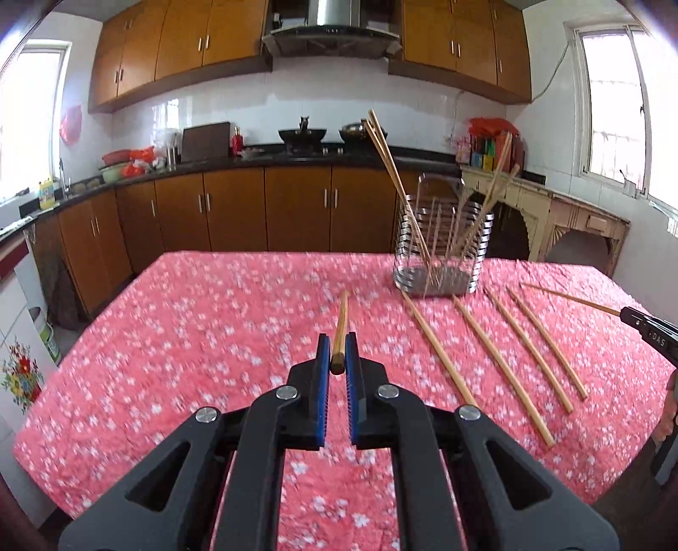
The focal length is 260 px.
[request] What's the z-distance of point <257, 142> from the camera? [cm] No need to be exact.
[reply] 170
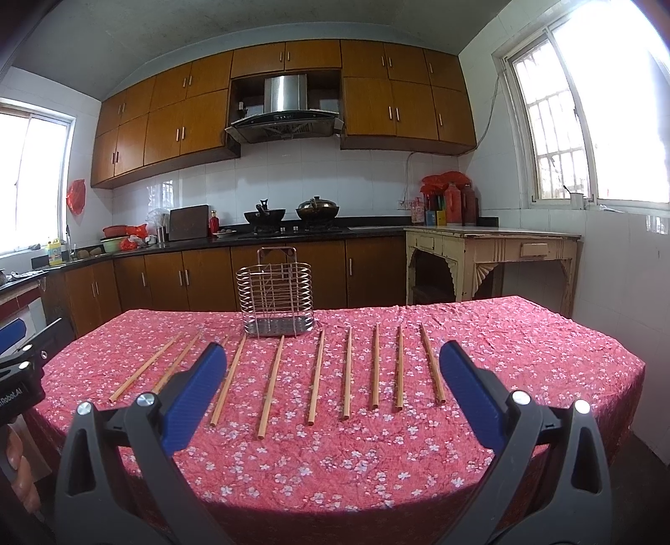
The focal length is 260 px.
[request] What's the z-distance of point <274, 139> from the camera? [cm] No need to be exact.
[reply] 193
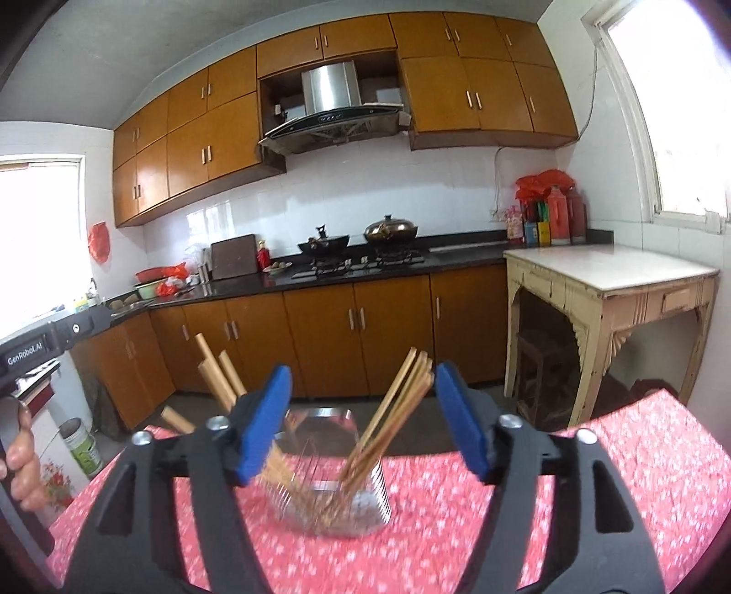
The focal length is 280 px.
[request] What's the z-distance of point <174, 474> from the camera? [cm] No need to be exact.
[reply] 6
